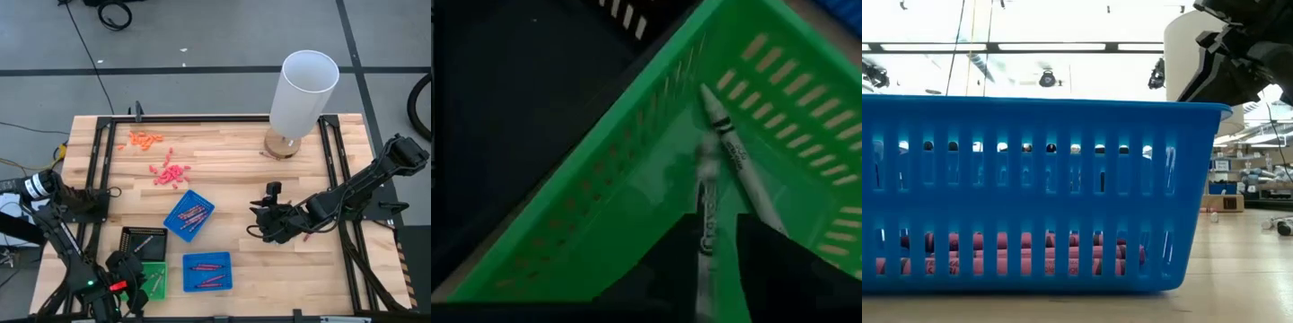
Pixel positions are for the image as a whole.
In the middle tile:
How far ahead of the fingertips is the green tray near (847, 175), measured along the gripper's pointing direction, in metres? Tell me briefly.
To be level with the green tray near (847, 175), the gripper must still advance 0.046 m.

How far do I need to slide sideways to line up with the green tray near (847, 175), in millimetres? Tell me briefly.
Measured left/right from the fingertips, the green tray near (847, 175) sits 60 mm right.

